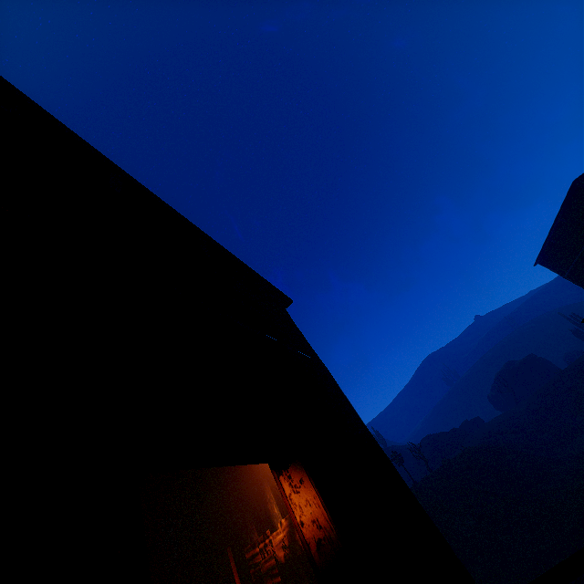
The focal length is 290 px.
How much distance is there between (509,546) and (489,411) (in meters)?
55.0

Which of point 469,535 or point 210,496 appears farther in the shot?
point 469,535

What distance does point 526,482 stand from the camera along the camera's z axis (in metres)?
21.8

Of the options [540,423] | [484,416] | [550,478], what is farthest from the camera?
[484,416]

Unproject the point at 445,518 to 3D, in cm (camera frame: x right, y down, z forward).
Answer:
(1019, 1502, 1934)

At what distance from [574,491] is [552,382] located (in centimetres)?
2288

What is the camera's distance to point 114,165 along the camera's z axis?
158 inches

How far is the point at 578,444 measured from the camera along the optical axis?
27891mm

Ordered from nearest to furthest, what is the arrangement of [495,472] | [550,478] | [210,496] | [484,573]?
[210,496]
[484,573]
[550,478]
[495,472]

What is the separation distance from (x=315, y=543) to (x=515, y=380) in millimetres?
56468

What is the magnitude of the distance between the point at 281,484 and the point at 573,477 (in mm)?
28333

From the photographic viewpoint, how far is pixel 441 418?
74.8 m

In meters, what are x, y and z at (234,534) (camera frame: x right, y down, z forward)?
(-1.12, 4.70, 5.66)

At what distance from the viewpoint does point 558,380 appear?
34.8 metres

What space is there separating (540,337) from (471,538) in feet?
199

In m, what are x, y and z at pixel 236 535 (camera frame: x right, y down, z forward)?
(-1.06, 4.69, 5.63)

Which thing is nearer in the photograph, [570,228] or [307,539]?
[307,539]

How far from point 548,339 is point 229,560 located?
76.5 meters

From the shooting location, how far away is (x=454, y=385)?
248 feet

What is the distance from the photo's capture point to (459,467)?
25734 mm

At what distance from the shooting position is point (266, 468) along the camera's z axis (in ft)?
19.2

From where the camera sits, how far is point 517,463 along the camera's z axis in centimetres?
2442

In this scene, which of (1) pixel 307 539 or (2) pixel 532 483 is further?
(2) pixel 532 483
